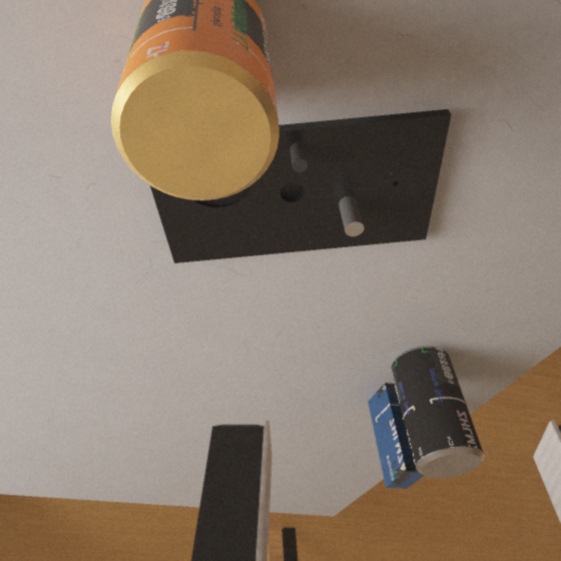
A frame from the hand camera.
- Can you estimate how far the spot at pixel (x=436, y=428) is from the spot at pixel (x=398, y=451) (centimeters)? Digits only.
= 8.1
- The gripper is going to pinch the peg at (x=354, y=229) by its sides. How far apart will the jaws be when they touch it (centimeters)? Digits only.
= 1.4
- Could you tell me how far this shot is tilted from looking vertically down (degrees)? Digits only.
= 47
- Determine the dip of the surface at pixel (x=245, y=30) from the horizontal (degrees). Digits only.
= 90
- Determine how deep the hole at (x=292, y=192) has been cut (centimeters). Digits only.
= 0.6
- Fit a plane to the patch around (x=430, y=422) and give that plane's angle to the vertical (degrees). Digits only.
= 0
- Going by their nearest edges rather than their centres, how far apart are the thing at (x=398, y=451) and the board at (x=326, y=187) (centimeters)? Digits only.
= 23.8
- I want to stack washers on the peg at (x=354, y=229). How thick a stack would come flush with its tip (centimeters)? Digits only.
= 3.0
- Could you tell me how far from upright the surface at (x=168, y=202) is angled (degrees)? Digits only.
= 90
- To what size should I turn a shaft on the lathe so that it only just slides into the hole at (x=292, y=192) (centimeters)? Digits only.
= 1.8
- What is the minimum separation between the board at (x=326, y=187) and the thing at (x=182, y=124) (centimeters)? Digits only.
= 2.4
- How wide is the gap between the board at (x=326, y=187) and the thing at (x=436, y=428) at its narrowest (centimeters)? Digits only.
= 16.6
